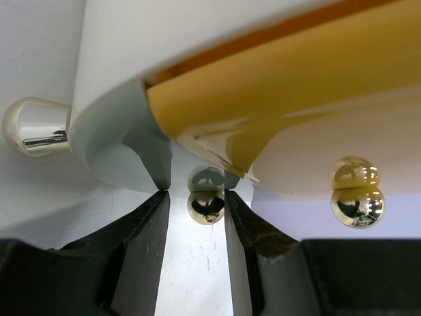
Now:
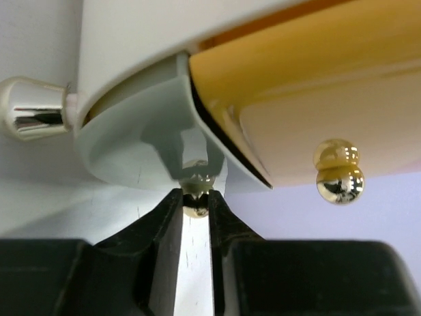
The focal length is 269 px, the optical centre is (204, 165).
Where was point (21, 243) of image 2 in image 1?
on the gripper
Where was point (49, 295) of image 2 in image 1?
on the gripper
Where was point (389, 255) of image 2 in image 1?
on the gripper
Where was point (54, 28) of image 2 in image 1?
[75, 48]
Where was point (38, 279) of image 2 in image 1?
on the gripper
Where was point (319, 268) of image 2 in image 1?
on the gripper
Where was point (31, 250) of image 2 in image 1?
on the gripper
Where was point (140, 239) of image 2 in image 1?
on the gripper
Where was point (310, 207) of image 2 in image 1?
hidden
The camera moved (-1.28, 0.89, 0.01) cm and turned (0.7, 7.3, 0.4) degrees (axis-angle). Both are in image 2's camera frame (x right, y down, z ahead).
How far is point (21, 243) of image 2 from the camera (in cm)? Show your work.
Same point in image 1: it moves with the camera, so can't triangulate
Depth by eye ≈ 3.4 cm
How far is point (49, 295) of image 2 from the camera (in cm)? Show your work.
Same point in image 1: it moves with the camera, so can't triangulate
Depth by eye ≈ 3.0 cm
